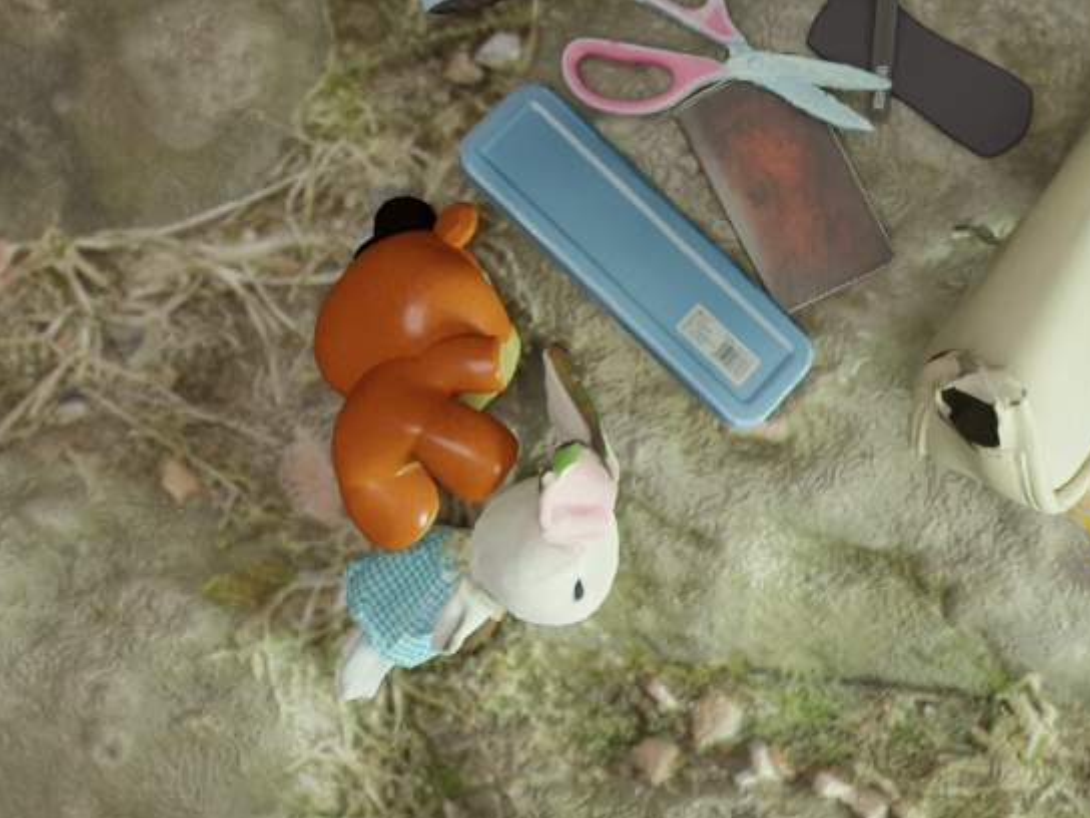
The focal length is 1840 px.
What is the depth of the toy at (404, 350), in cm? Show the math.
Opposite edges: (381, 205), (435, 524)
True size ≈ 15.8 cm
Size in the image = √((435 - 381)² + (524 - 205)²) = 324 px
Depth = focal length × true size / size in the image = 1840 × 15.8 / 324 = 89.7 cm
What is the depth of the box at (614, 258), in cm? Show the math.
Opposite edges: (489, 113), (786, 398)
True size ≈ 21.1 cm
Size in the image = √((786 - 489)² + (398 - 113)²) = 412 px
Depth = focal length × true size / size in the image = 1840 × 21.1 / 412 = 94.2 cm
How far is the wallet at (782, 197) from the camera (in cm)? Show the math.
Opposite edges: (729, 81), (839, 291)
True size ≈ 12.2 cm
Size in the image = √((839 - 729)² + (291 - 81)²) = 237 px
Depth = focal length × true size / size in the image = 1840 × 12.2 / 237 = 94.7 cm
